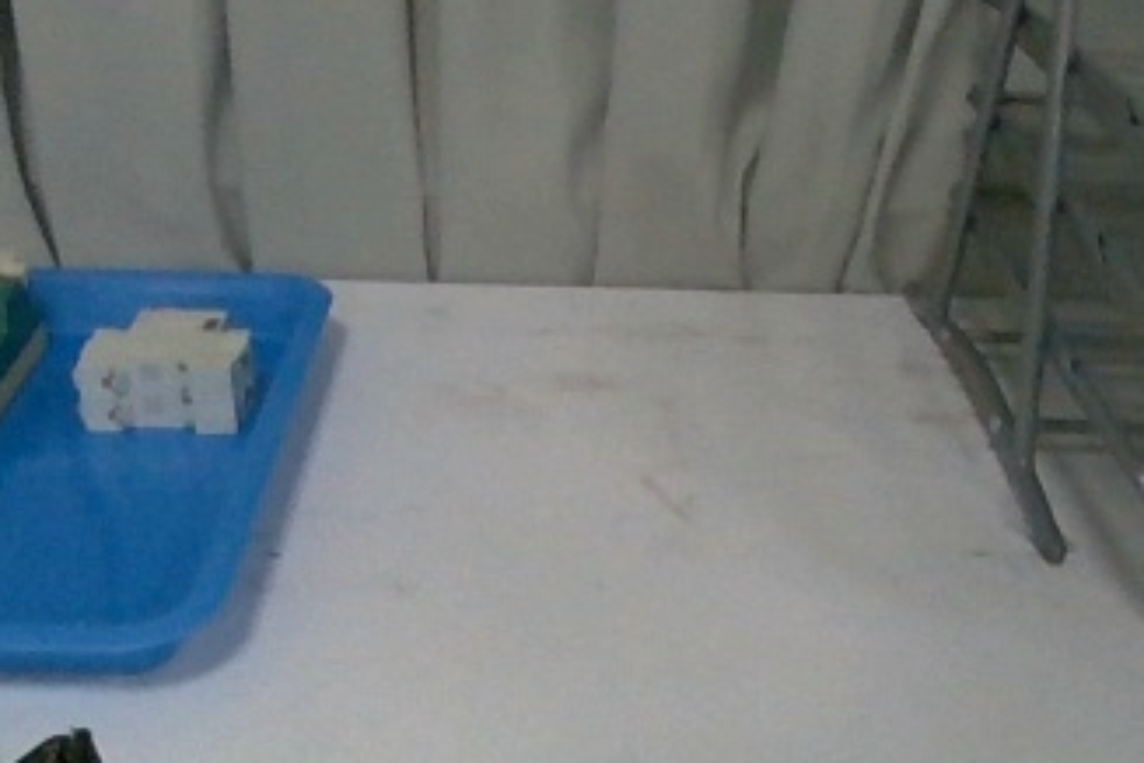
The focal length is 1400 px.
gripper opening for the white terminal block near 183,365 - 8 cm
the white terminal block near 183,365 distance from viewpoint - 64 cm
